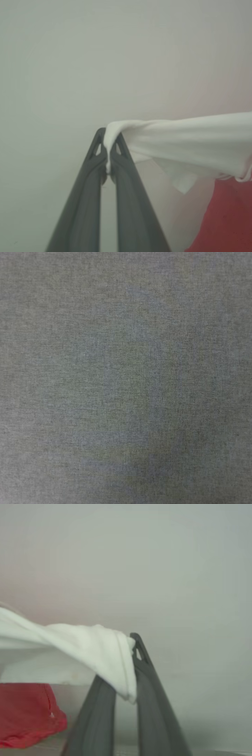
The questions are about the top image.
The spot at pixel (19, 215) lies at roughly 359 mm from the camera.
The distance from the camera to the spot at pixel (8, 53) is 250 mm.
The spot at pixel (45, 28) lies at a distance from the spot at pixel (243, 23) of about 305 mm.
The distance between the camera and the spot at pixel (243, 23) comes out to 265 mm.
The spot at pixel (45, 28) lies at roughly 244 mm from the camera.
